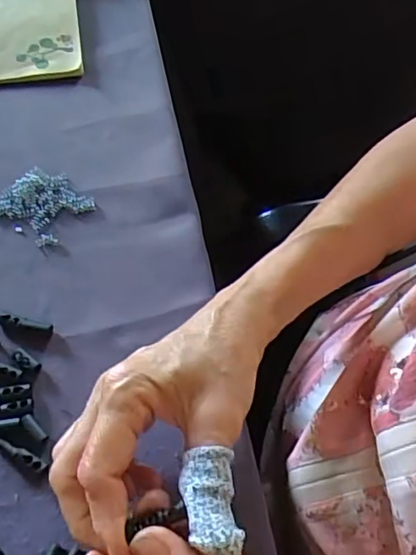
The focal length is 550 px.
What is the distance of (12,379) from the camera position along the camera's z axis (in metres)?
0.33

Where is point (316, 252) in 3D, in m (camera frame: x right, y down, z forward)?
(0.061, -0.014, 0.308)

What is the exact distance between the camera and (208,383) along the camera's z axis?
0.25 metres

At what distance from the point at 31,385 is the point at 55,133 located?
0.675 feet

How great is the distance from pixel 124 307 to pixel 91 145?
0.14 m

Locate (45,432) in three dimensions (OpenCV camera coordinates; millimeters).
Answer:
(-94, 89, 317)

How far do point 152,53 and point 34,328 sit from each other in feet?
0.91

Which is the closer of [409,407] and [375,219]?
[409,407]

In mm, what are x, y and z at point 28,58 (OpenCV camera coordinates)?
(-157, -192, 460)

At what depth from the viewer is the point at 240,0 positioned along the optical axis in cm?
56.5

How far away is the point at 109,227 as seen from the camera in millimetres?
391

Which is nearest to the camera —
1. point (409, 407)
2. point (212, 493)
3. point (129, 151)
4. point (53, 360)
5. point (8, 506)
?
point (212, 493)

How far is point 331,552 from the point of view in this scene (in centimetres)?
30.9

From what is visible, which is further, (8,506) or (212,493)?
(8,506)

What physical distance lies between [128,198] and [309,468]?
0.22 meters

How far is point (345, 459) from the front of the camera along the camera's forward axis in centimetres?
32.0

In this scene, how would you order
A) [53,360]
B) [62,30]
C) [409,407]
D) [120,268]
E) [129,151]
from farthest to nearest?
[62,30] → [129,151] → [120,268] → [53,360] → [409,407]

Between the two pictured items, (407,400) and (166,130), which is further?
(166,130)

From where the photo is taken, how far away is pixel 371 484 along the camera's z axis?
30.4 cm

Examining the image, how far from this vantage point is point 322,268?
0.31 metres

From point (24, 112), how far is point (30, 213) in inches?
4.08

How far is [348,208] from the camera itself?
326 millimetres

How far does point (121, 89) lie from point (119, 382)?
0.976ft
